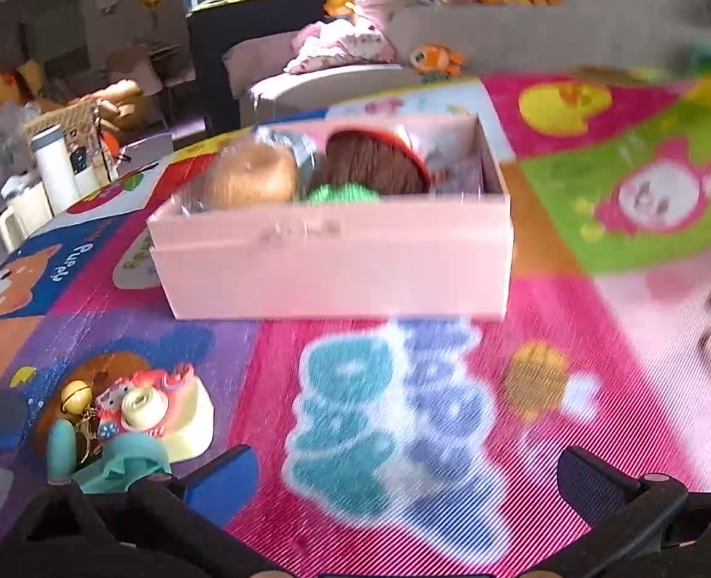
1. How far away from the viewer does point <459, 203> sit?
20.4 centimetres, roughly.
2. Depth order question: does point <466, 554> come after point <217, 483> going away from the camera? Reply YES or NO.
YES
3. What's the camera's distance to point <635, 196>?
I'd say 30.8 centimetres.
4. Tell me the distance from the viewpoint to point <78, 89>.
360.4 centimetres from the camera.
